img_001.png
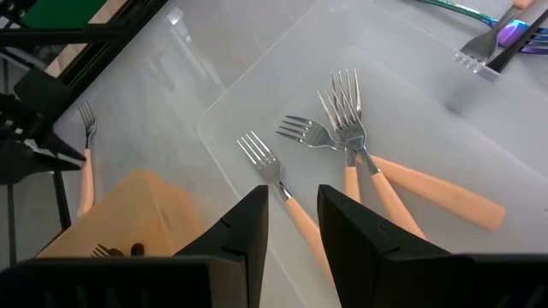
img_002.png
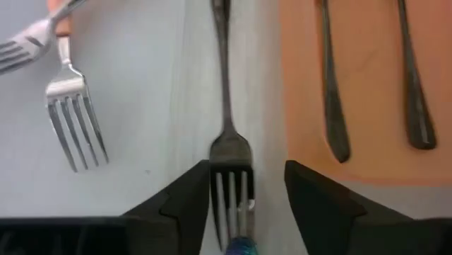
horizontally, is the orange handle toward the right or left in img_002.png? left
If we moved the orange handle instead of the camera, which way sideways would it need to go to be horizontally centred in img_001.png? left
